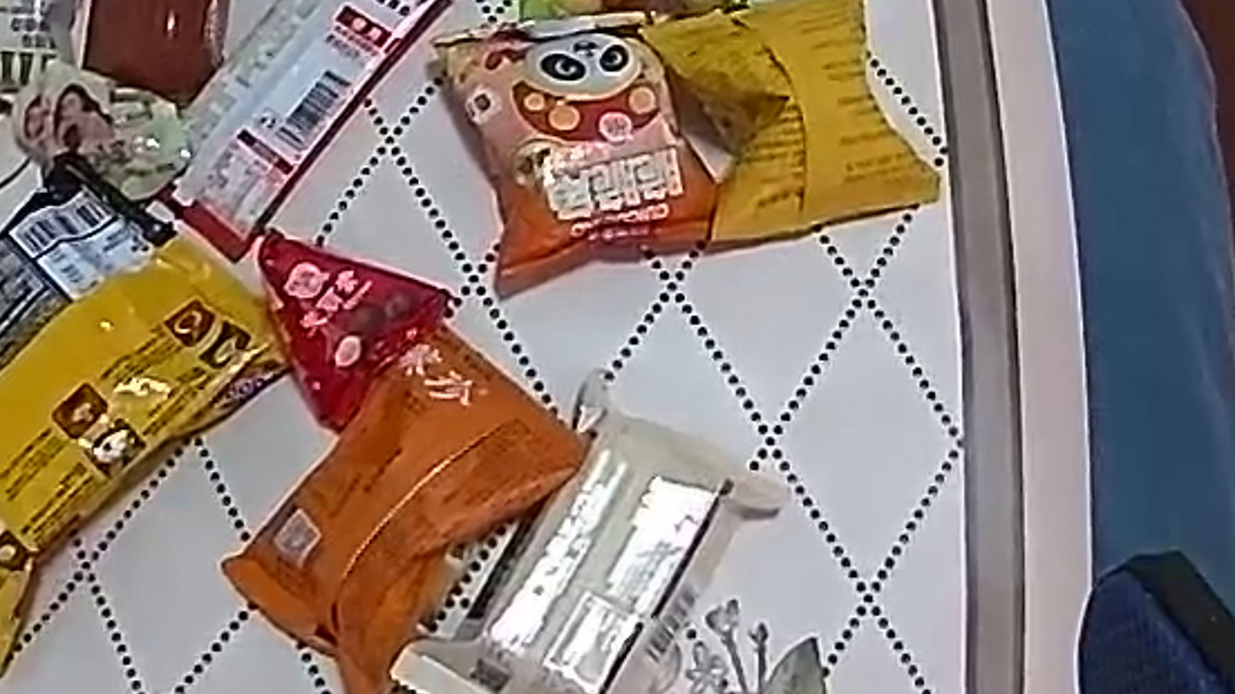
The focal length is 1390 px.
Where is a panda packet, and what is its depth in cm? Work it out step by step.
Location: (598, 137)
Edges: (544, 30), (617, 249)
Span in the image = √((617 − 544)² + (249 − 30)²) = 231 px
Actual span ≈ 7.4 cm
Distance = focal length × actual span ÷ span in the image = 1390 × 7.4 ÷ 231 = 44.5 cm
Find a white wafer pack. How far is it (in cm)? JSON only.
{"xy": [609, 596], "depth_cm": 36.5}
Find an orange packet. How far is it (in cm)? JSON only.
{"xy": [408, 518], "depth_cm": 37.9}
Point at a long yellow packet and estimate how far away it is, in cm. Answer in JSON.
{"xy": [72, 417], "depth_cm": 40.9}
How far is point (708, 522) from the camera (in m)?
0.375
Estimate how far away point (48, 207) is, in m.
0.453
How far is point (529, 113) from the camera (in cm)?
43.3
